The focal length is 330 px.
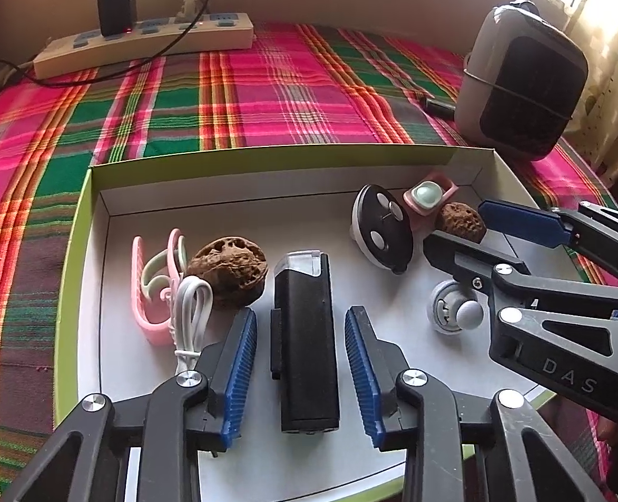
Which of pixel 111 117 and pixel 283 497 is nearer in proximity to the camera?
pixel 283 497

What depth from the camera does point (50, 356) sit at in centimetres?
10.5

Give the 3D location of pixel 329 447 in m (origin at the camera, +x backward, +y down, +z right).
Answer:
(-0.109, 0.076, 0.008)

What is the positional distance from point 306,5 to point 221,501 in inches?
20.54

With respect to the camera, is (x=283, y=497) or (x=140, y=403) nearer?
(x=140, y=403)

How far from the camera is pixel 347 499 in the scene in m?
0.075

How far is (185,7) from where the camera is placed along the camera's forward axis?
0.270 meters

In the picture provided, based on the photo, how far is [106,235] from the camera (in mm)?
140

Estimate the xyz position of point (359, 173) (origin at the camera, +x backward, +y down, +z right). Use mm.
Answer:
(-176, -43, 28)

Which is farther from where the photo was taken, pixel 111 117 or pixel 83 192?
pixel 111 117

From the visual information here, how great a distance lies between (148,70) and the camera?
0.822 ft

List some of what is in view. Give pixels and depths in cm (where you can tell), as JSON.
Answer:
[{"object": "white cable", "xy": [191, 313]}, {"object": "power strip", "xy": [141, 39], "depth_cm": 24.9}, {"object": "pink clip", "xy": [147, 292], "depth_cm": 11.8}, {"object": "walnut", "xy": [228, 272], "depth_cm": 11.6}]

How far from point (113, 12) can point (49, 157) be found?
0.659ft

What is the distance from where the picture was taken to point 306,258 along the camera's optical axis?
123mm

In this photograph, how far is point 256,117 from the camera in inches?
8.66

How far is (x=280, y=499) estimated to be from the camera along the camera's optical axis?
9.4 cm

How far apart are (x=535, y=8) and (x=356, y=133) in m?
0.231

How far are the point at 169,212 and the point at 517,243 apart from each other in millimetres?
212
